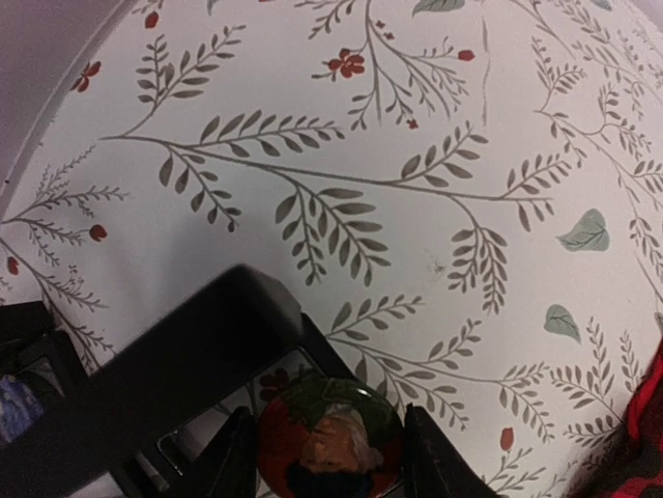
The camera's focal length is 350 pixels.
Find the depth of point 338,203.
Approximately 111 millimeters.
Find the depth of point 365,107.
Approximately 116 millimeters.
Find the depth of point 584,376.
Approximately 110 millimeters.
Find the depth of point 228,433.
Approximately 76 millimeters.
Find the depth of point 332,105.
Approximately 115 millimeters.
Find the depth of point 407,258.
Approximately 110 millimeters.
